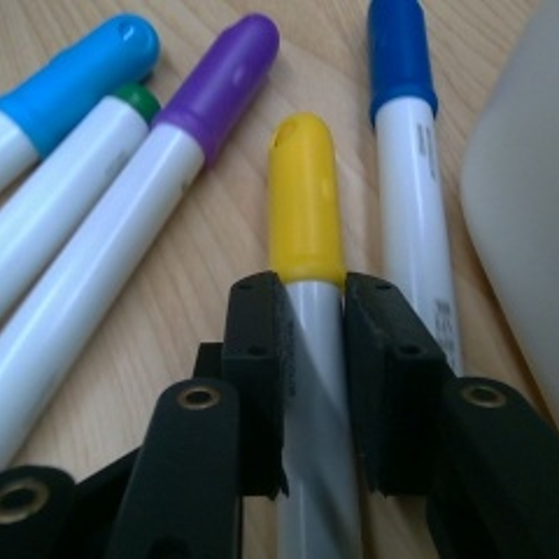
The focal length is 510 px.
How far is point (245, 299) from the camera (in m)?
0.084
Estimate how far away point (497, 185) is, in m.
0.103
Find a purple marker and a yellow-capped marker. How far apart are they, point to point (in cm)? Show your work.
Purple marker: at (122, 255), depth ~ 10.7 cm
Yellow-capped marker: at (306, 199), depth ~ 10.9 cm
Gap across the image ~ 4.1 cm
Depth gap = 10.9 - 10.7 = 0.2 cm
Distance = sqrt(gap across the image**2 + depth gap**2) = sqrt(4.1**2 + 0.2**2) = 4.1 cm
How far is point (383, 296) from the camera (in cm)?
8.4
